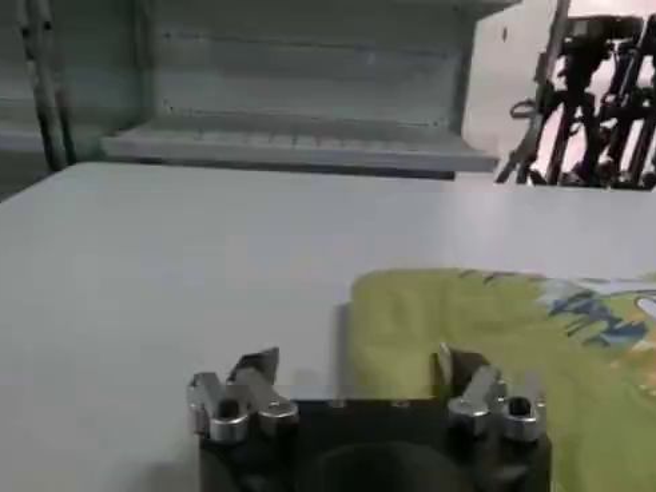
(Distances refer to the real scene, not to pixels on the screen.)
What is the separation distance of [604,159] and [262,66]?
995mm

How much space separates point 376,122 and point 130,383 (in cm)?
124.0

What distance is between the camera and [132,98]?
118.6cm

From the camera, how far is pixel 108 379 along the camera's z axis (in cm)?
21.6

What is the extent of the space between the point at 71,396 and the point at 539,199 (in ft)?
1.73

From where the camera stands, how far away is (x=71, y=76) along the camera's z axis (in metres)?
0.87

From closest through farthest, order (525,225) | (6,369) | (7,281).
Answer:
(6,369) < (7,281) < (525,225)

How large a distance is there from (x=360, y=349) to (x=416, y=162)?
34.45 inches

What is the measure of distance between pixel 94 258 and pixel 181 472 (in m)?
0.21

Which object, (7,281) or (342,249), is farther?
(342,249)

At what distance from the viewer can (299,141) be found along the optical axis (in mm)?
1074

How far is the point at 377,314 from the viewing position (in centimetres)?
25.1

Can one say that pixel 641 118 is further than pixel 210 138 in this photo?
Yes

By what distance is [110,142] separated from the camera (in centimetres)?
98.7

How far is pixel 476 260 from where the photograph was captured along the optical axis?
37.0cm

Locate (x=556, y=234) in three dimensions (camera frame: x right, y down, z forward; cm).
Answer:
(23.0, -1.1, 43.9)

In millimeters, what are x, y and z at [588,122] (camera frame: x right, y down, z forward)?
(659, -312, 1101)

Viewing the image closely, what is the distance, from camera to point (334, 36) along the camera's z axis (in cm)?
125.1

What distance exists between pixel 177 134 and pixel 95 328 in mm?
900

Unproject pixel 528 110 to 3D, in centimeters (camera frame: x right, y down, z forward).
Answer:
(59.7, -40.3, 130.3)

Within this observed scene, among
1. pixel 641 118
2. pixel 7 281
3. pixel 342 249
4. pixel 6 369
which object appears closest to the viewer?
pixel 6 369

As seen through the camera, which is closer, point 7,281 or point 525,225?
point 7,281

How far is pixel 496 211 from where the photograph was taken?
490 millimetres
